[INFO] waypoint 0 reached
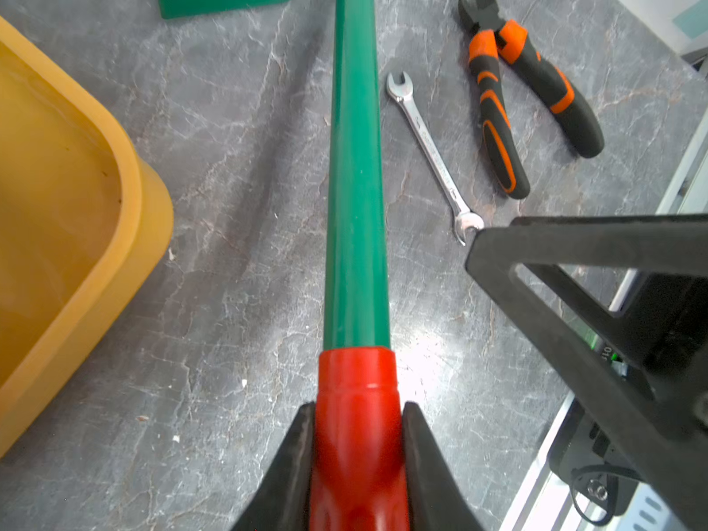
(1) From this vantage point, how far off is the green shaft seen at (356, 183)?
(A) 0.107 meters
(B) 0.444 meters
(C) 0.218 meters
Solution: A
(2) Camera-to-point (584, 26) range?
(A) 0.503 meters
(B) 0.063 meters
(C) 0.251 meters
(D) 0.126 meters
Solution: C
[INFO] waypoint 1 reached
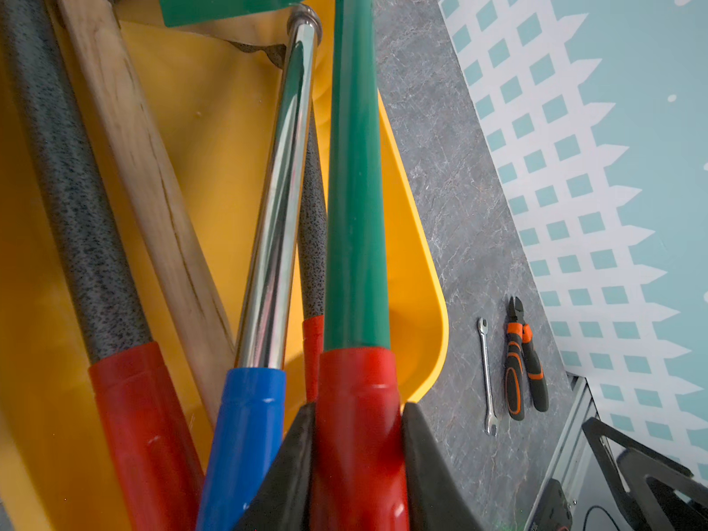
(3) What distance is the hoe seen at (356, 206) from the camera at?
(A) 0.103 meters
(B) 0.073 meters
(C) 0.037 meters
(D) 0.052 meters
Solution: A
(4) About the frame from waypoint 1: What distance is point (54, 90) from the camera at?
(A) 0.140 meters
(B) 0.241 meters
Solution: A
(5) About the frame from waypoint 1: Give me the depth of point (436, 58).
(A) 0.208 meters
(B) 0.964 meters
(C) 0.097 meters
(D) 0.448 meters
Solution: D
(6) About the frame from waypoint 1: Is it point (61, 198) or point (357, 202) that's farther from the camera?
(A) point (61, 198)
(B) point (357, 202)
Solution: A
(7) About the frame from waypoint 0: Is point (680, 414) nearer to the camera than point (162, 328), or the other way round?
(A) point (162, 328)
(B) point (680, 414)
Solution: B
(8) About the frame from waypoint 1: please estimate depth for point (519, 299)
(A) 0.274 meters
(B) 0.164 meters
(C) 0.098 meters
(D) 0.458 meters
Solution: D
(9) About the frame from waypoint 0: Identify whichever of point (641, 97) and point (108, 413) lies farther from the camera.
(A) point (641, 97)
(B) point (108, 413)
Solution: A
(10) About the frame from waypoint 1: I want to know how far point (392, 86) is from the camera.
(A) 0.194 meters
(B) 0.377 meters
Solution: B
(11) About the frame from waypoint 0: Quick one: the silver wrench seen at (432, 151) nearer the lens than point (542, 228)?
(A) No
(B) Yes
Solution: A
